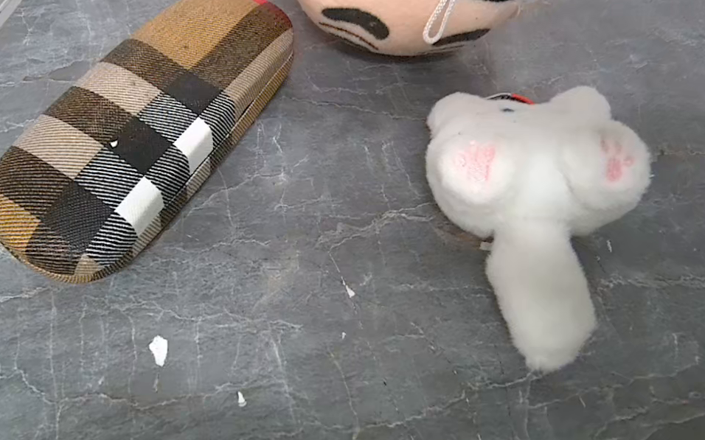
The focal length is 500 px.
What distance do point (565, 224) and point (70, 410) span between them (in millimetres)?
176

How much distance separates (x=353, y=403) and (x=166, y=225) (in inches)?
3.83

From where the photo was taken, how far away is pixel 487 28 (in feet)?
0.768

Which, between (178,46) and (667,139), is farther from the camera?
(667,139)

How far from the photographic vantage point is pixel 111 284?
17.9cm

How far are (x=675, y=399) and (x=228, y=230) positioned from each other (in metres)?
0.163

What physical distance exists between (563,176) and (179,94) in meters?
0.144

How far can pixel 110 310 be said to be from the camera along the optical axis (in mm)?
172

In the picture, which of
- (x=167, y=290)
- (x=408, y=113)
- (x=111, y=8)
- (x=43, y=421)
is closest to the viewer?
(x=43, y=421)

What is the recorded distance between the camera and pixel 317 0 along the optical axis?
0.720 ft

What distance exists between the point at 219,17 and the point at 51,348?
15.1cm

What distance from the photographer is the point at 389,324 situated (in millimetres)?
179

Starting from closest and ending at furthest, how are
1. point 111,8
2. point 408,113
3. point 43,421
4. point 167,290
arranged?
point 43,421
point 167,290
point 408,113
point 111,8

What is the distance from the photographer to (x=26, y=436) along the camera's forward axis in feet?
0.475

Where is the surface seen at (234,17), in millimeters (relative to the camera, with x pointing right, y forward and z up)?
(-55, 226, 88)

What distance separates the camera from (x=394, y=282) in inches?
7.45

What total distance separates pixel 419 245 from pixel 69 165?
134mm

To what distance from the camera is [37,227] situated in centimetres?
15.7

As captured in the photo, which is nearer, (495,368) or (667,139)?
(495,368)

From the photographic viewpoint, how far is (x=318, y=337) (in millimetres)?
174

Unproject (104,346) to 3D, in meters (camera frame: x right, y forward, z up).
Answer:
(-0.088, 0.164, -0.042)

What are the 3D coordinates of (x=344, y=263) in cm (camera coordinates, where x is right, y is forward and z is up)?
(-0.4, 19.2, -1.6)

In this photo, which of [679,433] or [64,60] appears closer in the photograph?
[679,433]
